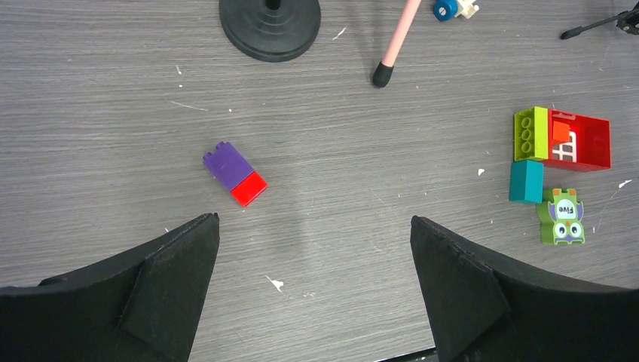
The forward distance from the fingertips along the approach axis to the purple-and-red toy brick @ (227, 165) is 12.8 cm.
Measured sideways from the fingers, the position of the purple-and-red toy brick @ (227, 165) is 8.5 cm to the left.
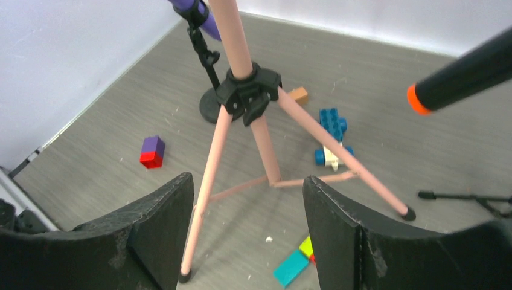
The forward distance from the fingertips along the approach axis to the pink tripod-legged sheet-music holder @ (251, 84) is 10.7 cm.
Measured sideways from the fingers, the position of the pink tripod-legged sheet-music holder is 0.2 cm to the right.
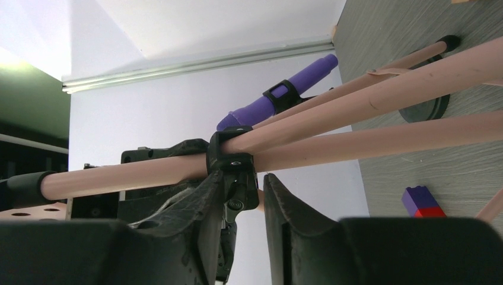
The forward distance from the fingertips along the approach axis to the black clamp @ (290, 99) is 22.5 cm.
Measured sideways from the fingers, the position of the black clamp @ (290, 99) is 6.9 cm to the right.
